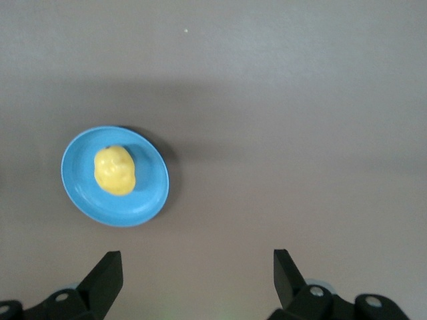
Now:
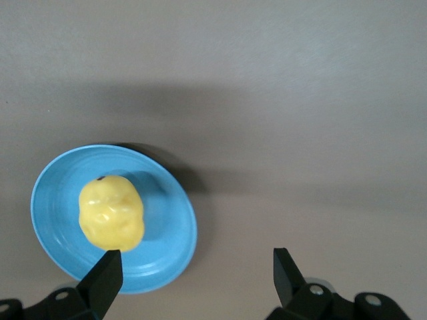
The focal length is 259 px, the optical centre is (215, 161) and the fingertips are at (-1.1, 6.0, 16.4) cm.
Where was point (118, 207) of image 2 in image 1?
[119, 164]
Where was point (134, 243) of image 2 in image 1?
[129, 188]
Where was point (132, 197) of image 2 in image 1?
[128, 159]
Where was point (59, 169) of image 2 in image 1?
[79, 143]
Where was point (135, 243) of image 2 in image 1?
[129, 189]
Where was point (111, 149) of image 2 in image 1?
[113, 130]
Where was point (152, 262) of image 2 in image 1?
[140, 205]
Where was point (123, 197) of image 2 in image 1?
[122, 158]
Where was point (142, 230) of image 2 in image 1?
[134, 181]
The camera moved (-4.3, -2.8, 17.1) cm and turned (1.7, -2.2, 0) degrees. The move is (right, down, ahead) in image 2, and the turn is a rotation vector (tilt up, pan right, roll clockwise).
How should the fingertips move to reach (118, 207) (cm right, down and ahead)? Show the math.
Same point in image 1: (119, 164)
Lens distortion: small
Without the rotation = (119, 164) rotated by (-1.7, 2.2, 0) degrees = (130, 172)
Disparity in y = 172 − 207 = -35 px
Pixels from centre = 172 − 161 = 11 px
Depth = (focal length × move down − pixels from centre × move ahead) ÷ disparity = (259 × (-2.8) − 11 × 17.1) ÷ (-35) = (-725.2 − 188.1) ÷ (-35) = -913.3 ÷ (-35) = 26.1 cm
Right of the camera = (x − centre x) × depth ÷ focal length = (118 − 215) × 26.1 ÷ 259 = -9.8 cm
Down from the camera = (y − centre y) × depth ÷ focal length = (207 − 161) × 26.1 ÷ 259 = 4.6 cm
From the fingertips = (right, down, depth) − fingertips = (-9.8, 4.6, 26.1) − (-1.1, 6.0, 16.4) = (-8.7, -1.4, 9.7) cm
If I closed now, would that point be between the fingertips? no
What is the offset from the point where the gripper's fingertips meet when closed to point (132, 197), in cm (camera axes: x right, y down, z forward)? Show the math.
Same point in image 1: (128, 159)
Lens distortion: small
Without the rotation = (128, 159) rotated by (-1.7, 2.2, 0) degrees = (139, 167)
Disparity in y = 167 − 197 = -30 px
Pixels from centre = 167 − 161 = 6 px
Depth = (focal length × move down − pixels from centre × move ahead) ÷ disparity = (259 × (-2.8) − 6 × 17.1) ÷ (-30) = (-725.2 − 102.6) ÷ (-30) = -827.8 ÷ (-30) = 27.6 cm
Right of the camera = (x − centre x) × depth ÷ focal length = (132 − 215) × 27.6 ÷ 259 = -8.8 cm
Down from the camera = (y − centre y) × depth ÷ focal length = (197 − 161) × 27.6 ÷ 259 = 3.8 cm
From the fingertips = (right, down, depth) − fingertips = (-8.8, 3.8, 27.6) − (-1.1, 6.0, 16.4) = (-7.7, -2.2, 11.2) cm
If I closed now, would that point be between the fingertips? no
